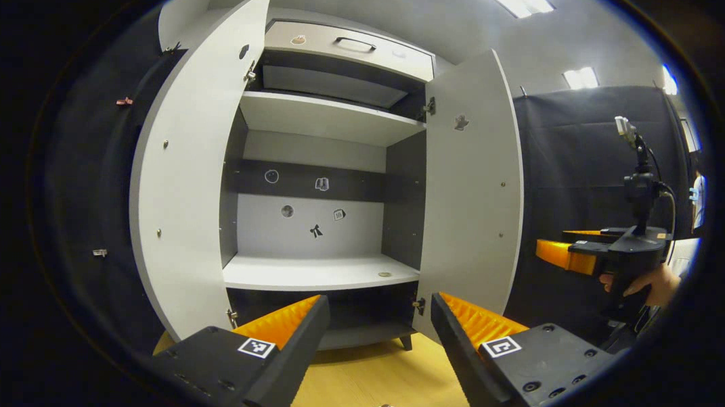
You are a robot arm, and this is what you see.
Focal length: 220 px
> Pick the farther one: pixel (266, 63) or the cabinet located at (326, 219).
cabinet located at (326, 219)
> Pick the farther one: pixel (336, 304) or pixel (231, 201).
pixel (336, 304)
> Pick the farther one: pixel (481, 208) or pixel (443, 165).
pixel (443, 165)
